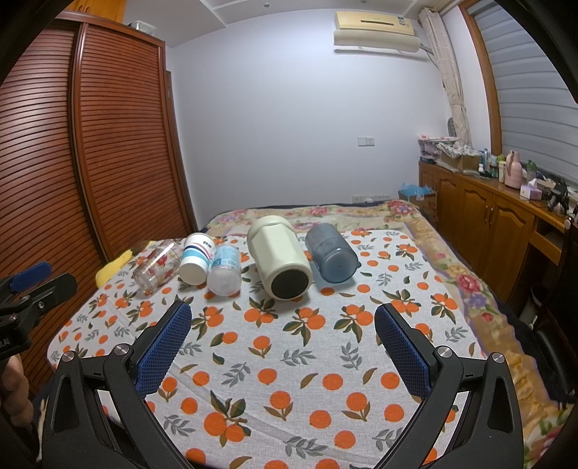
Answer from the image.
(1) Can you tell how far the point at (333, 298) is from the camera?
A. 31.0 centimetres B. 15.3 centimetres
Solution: A.
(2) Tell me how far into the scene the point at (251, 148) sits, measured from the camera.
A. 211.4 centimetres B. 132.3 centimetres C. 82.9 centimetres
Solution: A.
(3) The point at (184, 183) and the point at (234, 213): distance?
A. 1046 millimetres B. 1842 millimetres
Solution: A.
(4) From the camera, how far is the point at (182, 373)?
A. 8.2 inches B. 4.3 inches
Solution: A.
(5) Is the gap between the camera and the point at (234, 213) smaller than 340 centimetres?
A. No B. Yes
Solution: B.
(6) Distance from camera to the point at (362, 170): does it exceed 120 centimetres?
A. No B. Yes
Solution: B.
